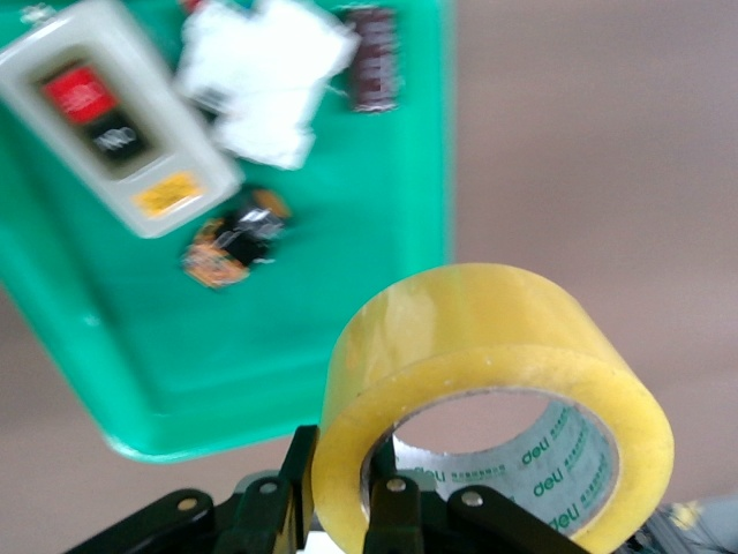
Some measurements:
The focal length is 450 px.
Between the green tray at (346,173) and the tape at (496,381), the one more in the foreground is the tape.
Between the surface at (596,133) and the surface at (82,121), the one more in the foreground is the surface at (82,121).
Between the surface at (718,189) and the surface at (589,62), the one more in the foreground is the surface at (589,62).
